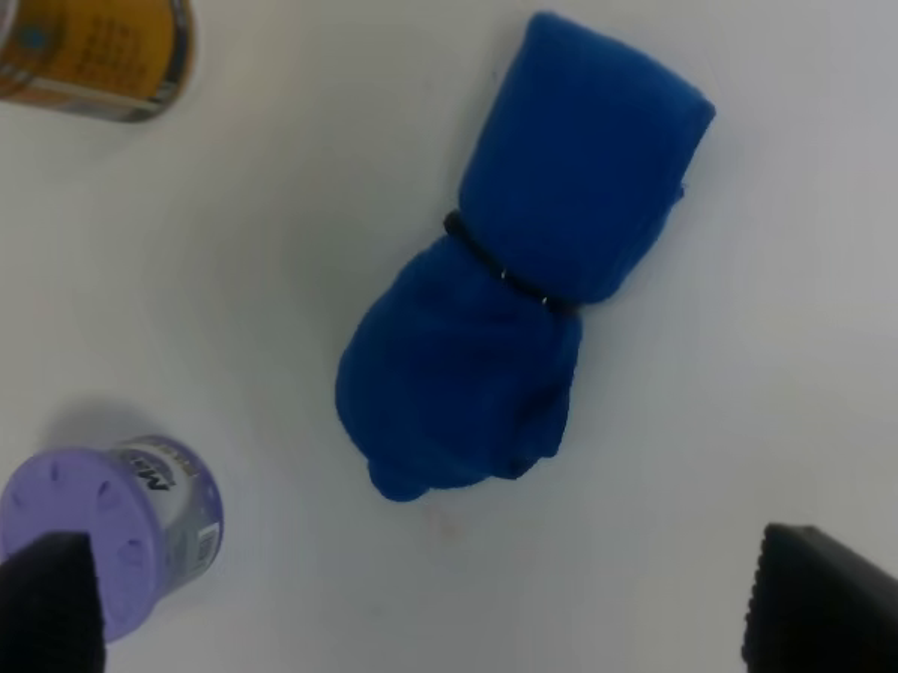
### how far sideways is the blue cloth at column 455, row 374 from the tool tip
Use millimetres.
right by 13

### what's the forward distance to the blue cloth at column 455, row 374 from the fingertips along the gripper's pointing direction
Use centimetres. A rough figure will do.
15

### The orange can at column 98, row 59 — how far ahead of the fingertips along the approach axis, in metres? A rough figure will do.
0.24

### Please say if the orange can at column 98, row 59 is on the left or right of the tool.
left

